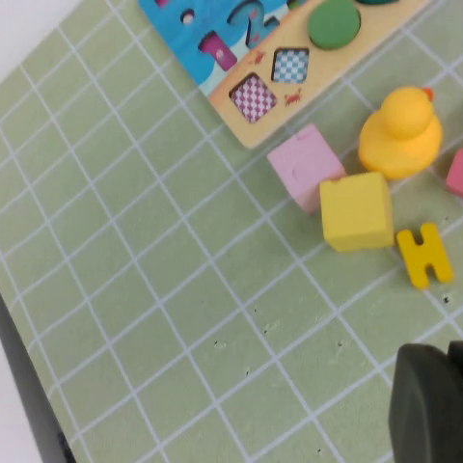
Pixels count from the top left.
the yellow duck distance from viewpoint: 13.0 inches
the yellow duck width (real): 1.8 inches
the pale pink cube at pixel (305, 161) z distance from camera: 14.2 inches
